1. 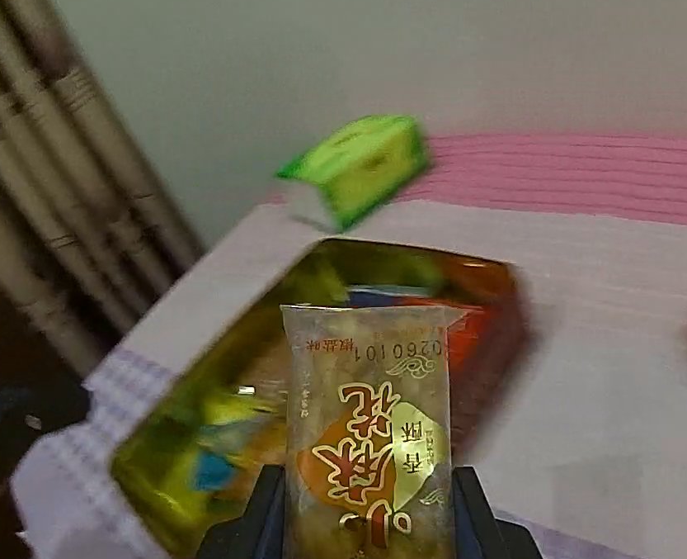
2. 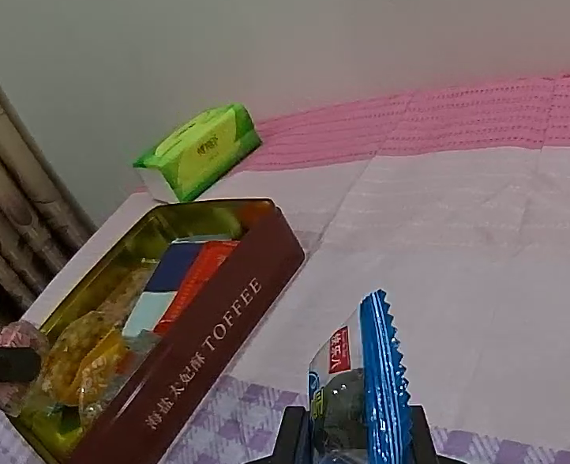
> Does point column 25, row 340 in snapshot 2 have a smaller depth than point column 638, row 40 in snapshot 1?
Yes.
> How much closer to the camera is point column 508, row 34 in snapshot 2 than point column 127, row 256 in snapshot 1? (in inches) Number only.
24.5
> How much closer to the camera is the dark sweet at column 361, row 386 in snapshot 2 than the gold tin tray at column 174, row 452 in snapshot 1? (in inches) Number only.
8.6
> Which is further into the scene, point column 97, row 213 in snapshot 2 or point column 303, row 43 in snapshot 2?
point column 97, row 213 in snapshot 2
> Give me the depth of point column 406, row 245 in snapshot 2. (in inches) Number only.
12.5
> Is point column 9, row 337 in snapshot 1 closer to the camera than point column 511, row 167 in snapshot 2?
No.
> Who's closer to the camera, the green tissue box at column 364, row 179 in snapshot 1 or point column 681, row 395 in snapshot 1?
point column 681, row 395 in snapshot 1
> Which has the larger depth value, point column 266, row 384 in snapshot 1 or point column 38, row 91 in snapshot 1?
point column 38, row 91 in snapshot 1
